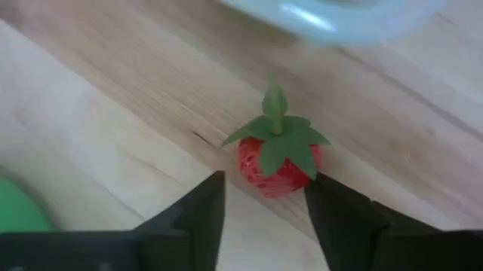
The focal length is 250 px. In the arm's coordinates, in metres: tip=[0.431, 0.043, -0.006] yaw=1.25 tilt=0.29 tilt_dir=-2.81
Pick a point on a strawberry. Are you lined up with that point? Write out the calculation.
Strawberry: at (279, 147)
Spot straight below the gripper: (266, 178)
Error right in the image ≈ 0.007 m
Error up in the image ≈ 0.017 m
Image right, in the arm's axes = (cos(yaw), sin(yaw)) = (cos(1.25), sin(1.25)) = (0.315, 0.949)
Image up, in the arm's axes = (-sin(yaw), cos(yaw)) = (-0.949, 0.315)
Move = error right * image right + error up * image up = 0.007 * (0.315, 0.949) + 0.017 * (-0.949, 0.315) = (-0.014, 0.012) m
New position = tip + move = (0.431, 0.043) + (-0.014, 0.012) = (0.417, 0.055) m
Length of the move = sqrt((-0.014)^2 + 0.012^2) = 0.018 m
Lined up (within 0.02 m)? 0.018 < 0.02, so yes
